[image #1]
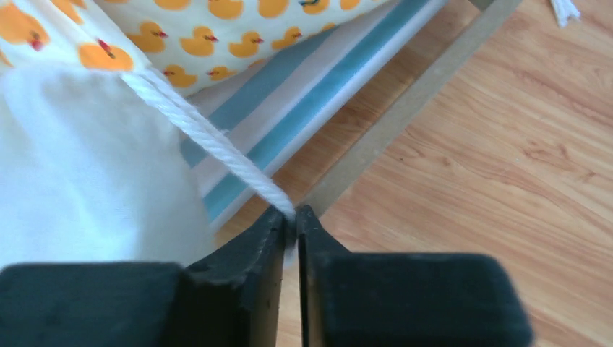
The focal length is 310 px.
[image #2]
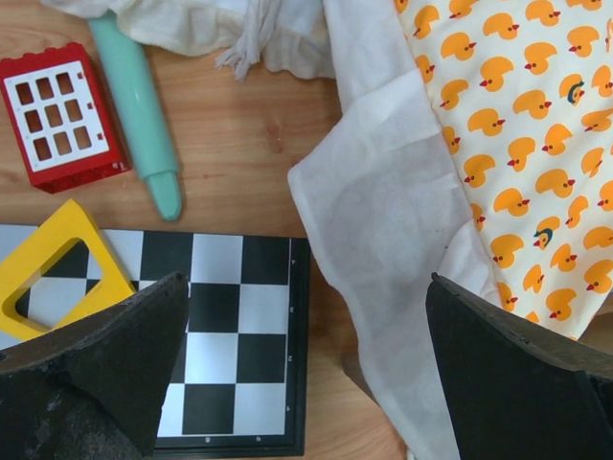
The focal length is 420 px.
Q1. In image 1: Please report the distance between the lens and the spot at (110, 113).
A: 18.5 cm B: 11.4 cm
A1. B

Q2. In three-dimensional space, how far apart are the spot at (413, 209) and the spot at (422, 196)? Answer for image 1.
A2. 1.6 cm

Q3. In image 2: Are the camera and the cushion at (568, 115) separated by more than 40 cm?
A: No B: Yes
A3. A

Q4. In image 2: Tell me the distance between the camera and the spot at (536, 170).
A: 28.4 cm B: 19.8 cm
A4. B

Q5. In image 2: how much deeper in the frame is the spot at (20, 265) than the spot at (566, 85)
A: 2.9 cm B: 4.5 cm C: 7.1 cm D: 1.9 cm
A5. C

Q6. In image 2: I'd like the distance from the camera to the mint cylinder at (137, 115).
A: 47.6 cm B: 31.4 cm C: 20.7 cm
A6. B

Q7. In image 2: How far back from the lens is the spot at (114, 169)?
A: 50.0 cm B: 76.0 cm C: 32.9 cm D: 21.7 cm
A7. C

